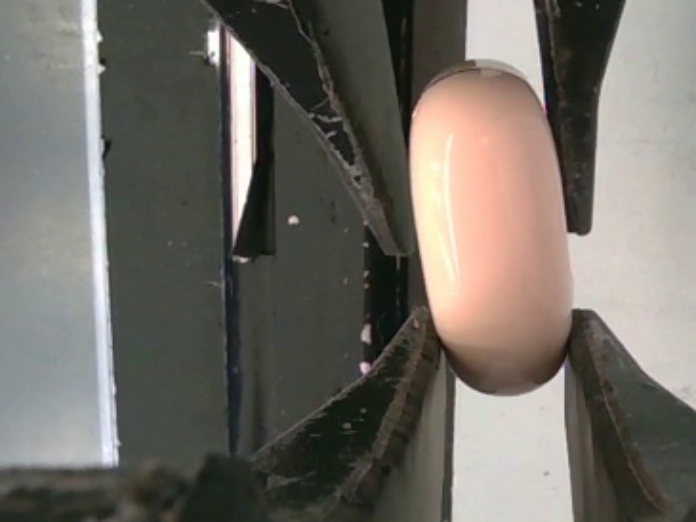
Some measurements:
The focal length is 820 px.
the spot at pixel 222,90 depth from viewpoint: 31.6 centimeters
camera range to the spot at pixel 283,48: 12.8 centimeters
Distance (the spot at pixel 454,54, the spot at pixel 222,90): 9.1 centimeters
